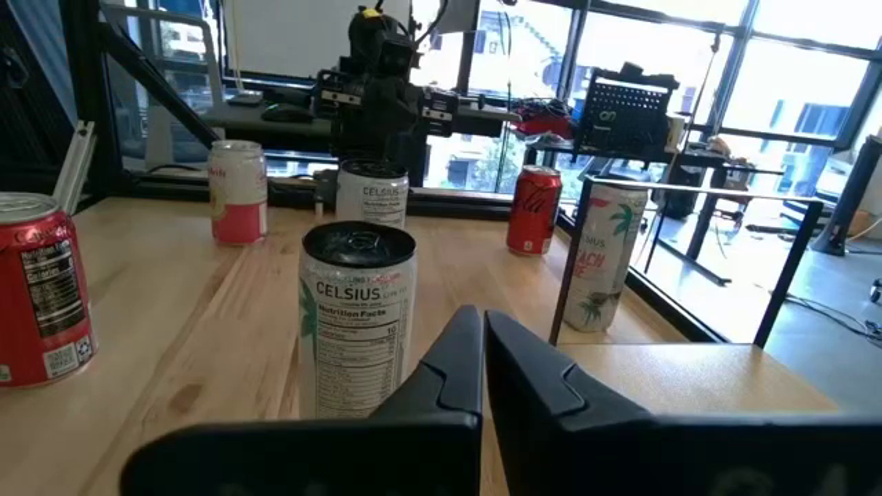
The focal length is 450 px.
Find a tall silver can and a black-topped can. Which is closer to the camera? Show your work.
Tall silver can: pixel (616, 201), depth ≈ 42.2 cm
Black-topped can: pixel (360, 254), depth ≈ 20.1 cm
Depths: 20.1 < 42.2
Answer: black-topped can
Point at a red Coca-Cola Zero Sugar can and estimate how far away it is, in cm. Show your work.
Position in the image: (538, 188)
Edges: (525, 254), (542, 167)
Size in pixels = √((542 - 525)² + (254 - 167)²) = 89 px
Physical size ≈ 12.4 cm
Distance from the camera = focal length · physical size / size in pixels = 450 · 12.4 / 89 = 62.7 cm
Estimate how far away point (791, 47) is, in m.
4.003
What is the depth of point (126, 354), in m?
0.348
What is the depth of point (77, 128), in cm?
60.6
